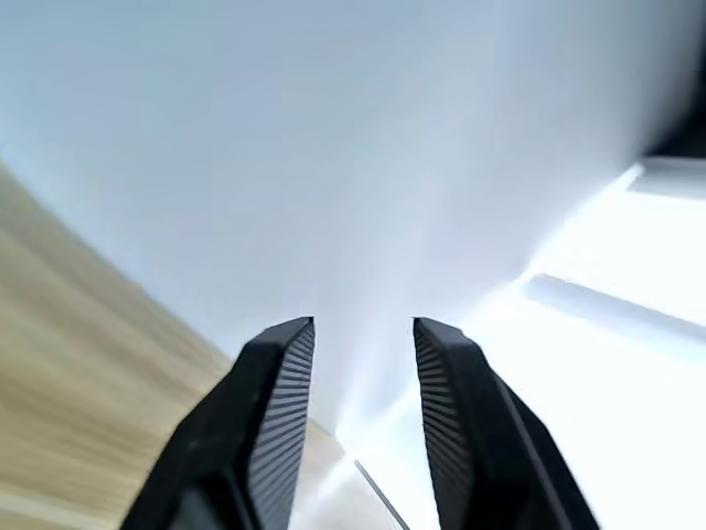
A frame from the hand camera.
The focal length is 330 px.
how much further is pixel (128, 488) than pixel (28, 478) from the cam 5.8 centimetres
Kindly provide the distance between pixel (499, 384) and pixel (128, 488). 29.6 centimetres
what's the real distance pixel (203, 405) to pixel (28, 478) 22.1 centimetres
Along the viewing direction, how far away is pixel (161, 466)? 5.3 centimetres
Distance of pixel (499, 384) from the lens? 6.4 centimetres
